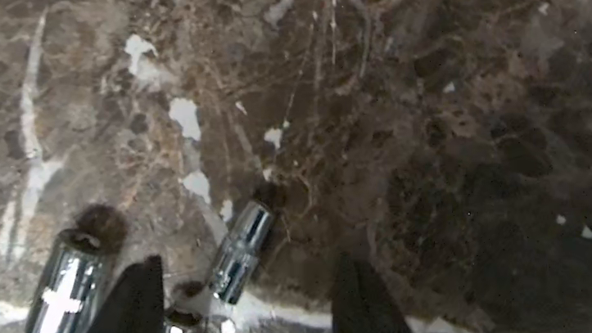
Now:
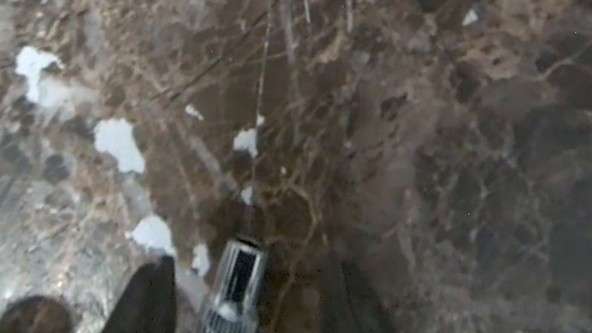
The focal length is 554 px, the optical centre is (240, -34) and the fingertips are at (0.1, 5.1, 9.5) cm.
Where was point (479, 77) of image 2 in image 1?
[447, 131]
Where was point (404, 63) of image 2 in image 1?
[396, 108]
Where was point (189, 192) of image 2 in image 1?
[227, 162]
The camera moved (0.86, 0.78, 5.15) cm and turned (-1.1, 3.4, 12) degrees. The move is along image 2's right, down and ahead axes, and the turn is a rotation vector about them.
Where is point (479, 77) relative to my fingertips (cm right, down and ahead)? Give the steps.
In image 1: (447, 131)
Lens distortion: small
With the camera's turn undone = (447, 131) rotated by (1.1, -3.4, -12) degrees = (437, 74)
Disparity in x = 437 - 479 = -42 px
Pixels from centre = 437 - 240 = 197 px
Depth = (focal length · move right - pixels from centre · move ahead) / disparity = (554 · 0.86 - 197 · 5.15) / (-42) = (476.44 - 1014.55) / (-42) = -538.11 / (-42) = 12.8 cm
Right of the camera = (x - centre x) · depth / focal length = (479 - 240) · 12.8 / 554 = 5.5 cm
Down from the camera = (y - centre y) · depth / focal length = (77 - (-34)) · 12.8 / 554 = 2.6 cm
Offset = (right, down, depth) - fingertips = (5.5, 2.6, 12.8) - (0.1, 5.1, 9.5) = (5.4, -2.5, 3.3) cm
Between the fingers? no
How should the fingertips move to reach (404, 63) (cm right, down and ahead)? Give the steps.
In image 1: (396, 108)
Lens distortion: small, but non-square pixels can throw off triangulation
Estimated depth ≈ 12.3 cm
Right of the camera ≈ 3.7 cm
Down from the camera ≈ 2.0 cm
Offset = (right, down, depth) - fingertips = (3.7, 2.0, 12.3) - (0.1, 5.1, 9.5) = (3.6, -3.1, 2.8) cm
Between the fingers? no
